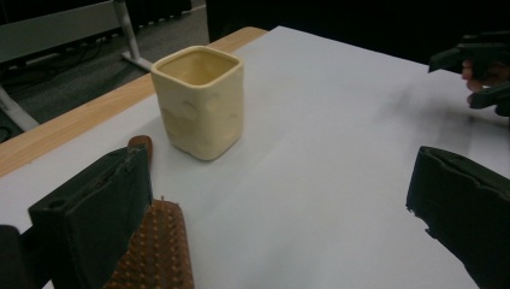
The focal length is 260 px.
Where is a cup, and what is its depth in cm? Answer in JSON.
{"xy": [197, 75], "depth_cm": 33.4}
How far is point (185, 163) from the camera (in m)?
0.325
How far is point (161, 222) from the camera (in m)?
0.241
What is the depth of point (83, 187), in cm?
6.5
